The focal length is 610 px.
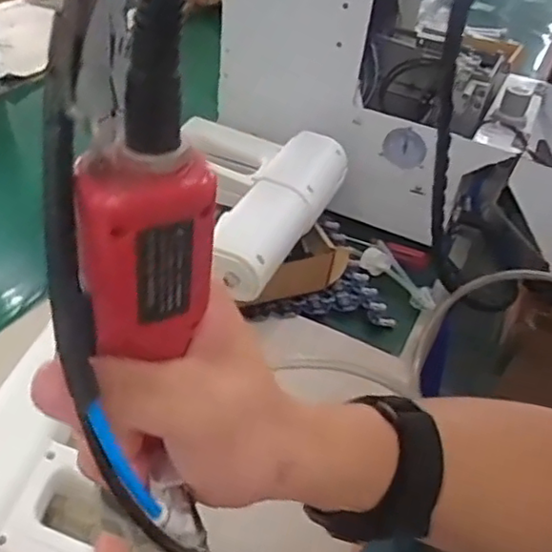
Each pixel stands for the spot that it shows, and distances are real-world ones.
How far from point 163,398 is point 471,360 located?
65.0cm

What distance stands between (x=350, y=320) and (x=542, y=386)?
306 millimetres

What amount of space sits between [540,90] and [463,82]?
0.17 m

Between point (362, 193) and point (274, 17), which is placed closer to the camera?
point (274, 17)

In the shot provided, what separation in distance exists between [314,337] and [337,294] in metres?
0.07

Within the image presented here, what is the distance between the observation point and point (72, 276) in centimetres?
17.9

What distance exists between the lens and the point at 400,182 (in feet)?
2.24

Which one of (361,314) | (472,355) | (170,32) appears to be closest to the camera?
(170,32)

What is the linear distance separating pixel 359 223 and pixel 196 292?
0.55 meters

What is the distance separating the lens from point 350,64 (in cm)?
63.2

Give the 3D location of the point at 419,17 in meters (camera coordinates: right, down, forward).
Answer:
(0.333, -0.597, 1.382)

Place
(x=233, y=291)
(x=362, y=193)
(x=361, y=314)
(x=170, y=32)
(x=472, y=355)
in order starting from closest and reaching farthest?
1. (x=170, y=32)
2. (x=233, y=291)
3. (x=361, y=314)
4. (x=362, y=193)
5. (x=472, y=355)

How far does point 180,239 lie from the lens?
0.18m

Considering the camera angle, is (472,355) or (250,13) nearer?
(250,13)

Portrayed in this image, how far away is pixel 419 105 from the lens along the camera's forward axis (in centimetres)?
71.8

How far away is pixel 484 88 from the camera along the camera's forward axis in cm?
64.9

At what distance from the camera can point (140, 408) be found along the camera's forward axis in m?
0.20

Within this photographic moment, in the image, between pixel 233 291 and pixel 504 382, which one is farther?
pixel 504 382

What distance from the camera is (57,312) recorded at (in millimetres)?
179

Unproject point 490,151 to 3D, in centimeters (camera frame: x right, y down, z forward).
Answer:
(21.7, -12.7, 62.1)

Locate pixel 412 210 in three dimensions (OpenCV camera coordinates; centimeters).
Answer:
(15.5, -7.5, 69.9)

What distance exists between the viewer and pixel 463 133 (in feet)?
2.06
